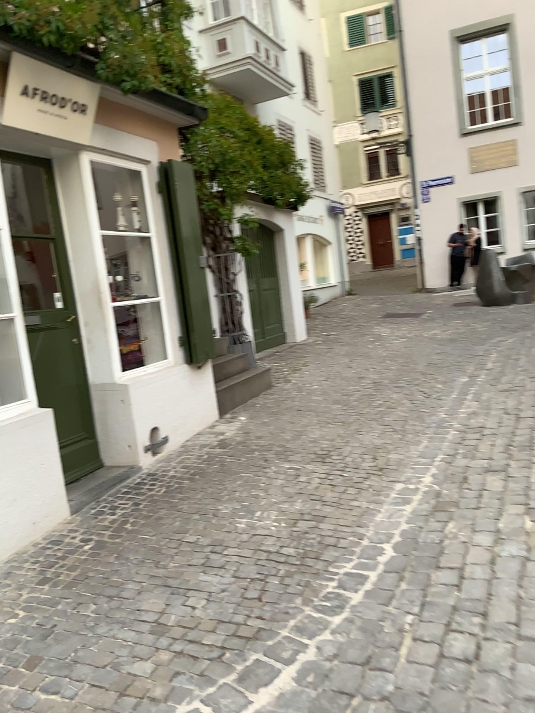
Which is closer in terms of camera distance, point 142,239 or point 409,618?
point 409,618

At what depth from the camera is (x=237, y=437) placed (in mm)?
4906

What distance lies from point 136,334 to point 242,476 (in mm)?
1521

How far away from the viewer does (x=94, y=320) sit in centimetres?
438

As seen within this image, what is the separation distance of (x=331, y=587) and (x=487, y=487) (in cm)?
134

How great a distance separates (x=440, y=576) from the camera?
8.44 ft

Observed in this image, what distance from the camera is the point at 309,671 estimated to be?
6.80 feet

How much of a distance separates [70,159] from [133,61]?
787 mm

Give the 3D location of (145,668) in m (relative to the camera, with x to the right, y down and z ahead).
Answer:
(-0.45, 1.15, 2.18)

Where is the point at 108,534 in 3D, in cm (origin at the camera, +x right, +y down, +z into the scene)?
(-90, 102, 336)

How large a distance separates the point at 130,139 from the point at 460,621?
388cm

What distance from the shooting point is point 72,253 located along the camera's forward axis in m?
4.24

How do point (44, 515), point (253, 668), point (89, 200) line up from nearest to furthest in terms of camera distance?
point (253, 668)
point (44, 515)
point (89, 200)

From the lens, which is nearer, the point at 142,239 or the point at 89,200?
the point at 89,200

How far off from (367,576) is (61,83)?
11.1 feet

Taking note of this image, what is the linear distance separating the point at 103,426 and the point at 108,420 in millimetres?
72

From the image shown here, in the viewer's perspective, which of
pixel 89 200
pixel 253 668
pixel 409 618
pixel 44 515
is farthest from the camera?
pixel 89 200

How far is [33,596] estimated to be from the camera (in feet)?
9.12

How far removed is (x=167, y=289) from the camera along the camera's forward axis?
4926mm

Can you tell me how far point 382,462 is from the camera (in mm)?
4105

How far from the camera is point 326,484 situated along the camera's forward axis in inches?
150

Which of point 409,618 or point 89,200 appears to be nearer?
point 409,618

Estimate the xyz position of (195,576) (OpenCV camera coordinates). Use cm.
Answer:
(-35, 105, 280)
